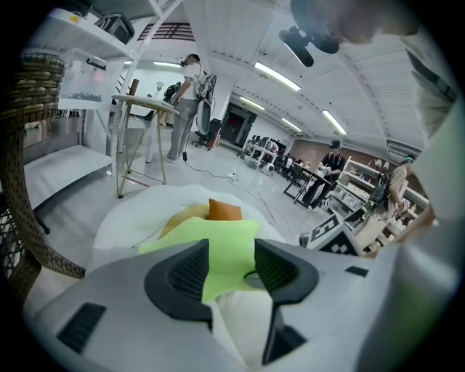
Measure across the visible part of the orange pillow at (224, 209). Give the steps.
True span: about 16.2 cm
Endpoints: (209, 209), (240, 209)
Span in the image = 240 - 209 = 31 px
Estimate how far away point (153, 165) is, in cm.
122.2
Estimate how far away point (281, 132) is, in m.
5.160
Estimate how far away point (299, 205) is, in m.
2.134
